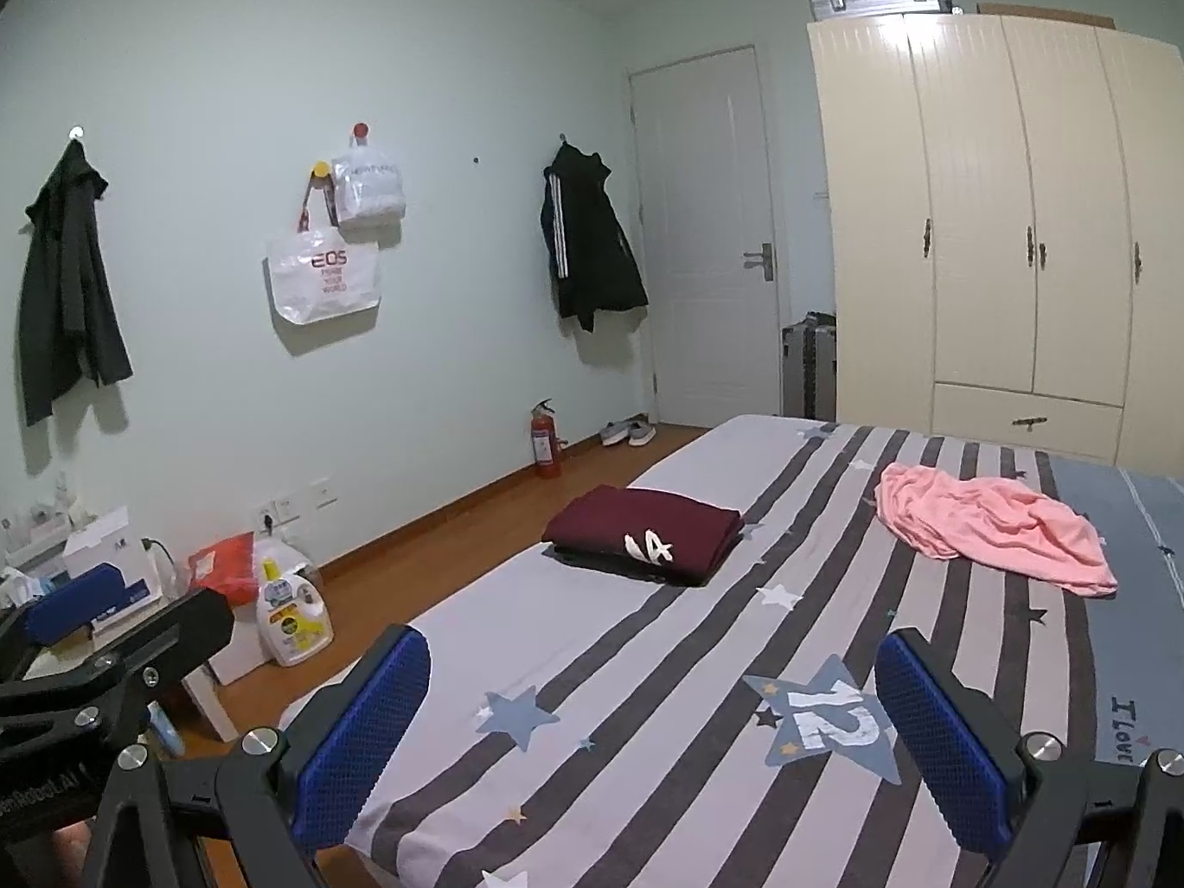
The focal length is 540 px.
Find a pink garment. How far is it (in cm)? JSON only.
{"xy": [996, 524], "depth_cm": 79.7}
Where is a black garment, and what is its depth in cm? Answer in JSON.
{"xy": [593, 266], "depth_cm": 246.8}
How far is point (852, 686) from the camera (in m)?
0.557
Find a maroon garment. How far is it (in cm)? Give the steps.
Pixel: (660, 532)
Edges: (554, 517), (732, 545)
Apparent size = sqrt((732 - 554)^2 + (545 - 517)^2) = 180 px
Actual size ≈ 30.9 cm
Depth = focal length * actual size / apparent size = 540 * 30.9 / 180 = 92.7 cm
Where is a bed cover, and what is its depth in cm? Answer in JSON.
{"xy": [598, 801], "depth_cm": 44.3}
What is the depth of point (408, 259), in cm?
182.0
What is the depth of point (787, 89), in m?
2.075
